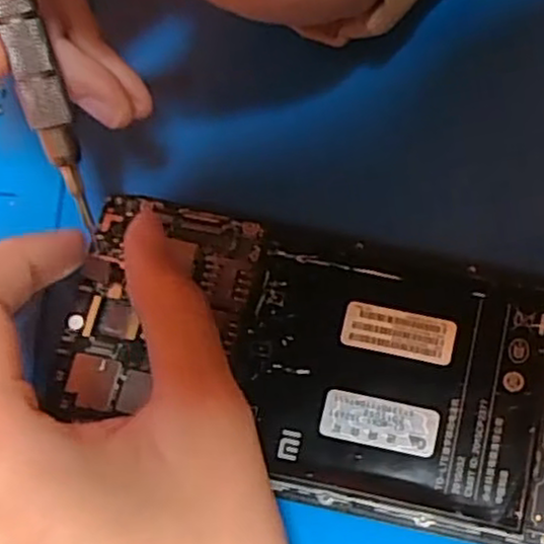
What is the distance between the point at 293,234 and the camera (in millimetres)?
210

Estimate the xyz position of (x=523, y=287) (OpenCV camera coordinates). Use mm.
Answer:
(69, 4, 195)

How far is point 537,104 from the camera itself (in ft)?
0.698

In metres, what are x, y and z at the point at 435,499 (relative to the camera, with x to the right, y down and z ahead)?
(0.042, 0.059, 0.178)

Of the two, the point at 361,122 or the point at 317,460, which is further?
the point at 361,122

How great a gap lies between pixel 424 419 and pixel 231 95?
11.5 cm

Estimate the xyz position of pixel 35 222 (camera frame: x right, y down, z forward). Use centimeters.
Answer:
(-6.9, -1.3, 22.6)

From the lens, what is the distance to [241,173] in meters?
0.224

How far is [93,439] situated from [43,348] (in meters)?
0.065

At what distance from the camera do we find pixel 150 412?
6.15 inches

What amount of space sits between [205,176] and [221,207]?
1.1cm

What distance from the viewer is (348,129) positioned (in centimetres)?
22.4

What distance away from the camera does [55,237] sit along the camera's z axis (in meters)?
0.185

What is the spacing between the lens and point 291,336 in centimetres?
19.9

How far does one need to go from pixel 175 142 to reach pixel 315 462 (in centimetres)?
10.6

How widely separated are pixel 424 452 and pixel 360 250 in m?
0.059

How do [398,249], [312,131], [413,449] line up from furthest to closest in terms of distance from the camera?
[312,131] > [398,249] > [413,449]

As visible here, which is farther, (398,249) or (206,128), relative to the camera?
(206,128)

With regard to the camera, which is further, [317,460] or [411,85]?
[411,85]

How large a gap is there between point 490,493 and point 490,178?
9.1 centimetres

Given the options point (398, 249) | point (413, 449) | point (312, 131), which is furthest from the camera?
point (312, 131)

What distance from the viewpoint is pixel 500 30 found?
22.2cm

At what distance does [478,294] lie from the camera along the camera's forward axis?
0.644ft
